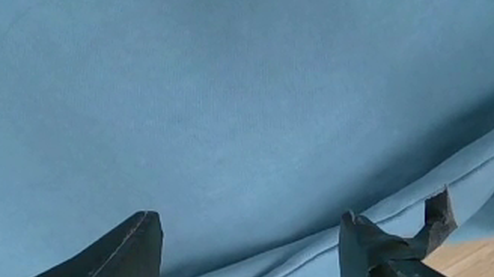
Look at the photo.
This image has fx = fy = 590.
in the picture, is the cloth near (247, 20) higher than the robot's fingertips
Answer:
yes
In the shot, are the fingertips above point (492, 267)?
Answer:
yes
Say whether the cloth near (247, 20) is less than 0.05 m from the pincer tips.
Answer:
no
